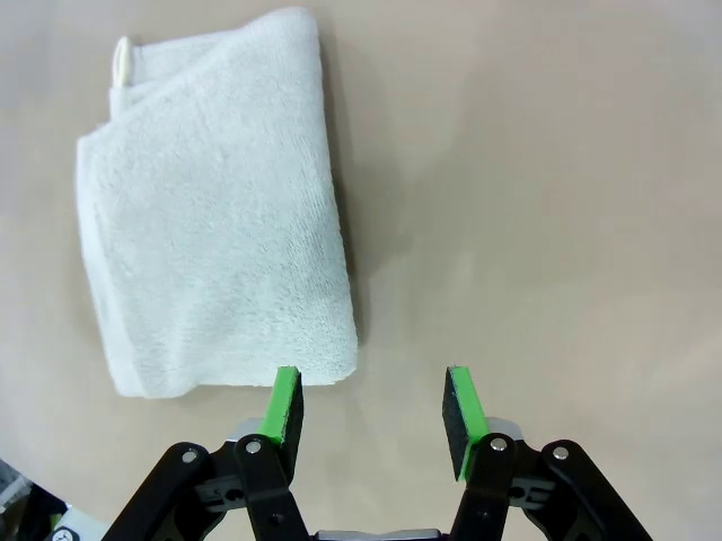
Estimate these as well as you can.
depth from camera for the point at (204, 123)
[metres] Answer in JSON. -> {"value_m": 0.209}
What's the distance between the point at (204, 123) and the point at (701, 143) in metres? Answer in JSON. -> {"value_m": 0.292}
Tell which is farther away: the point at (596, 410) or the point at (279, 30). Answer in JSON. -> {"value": "point at (596, 410)"}
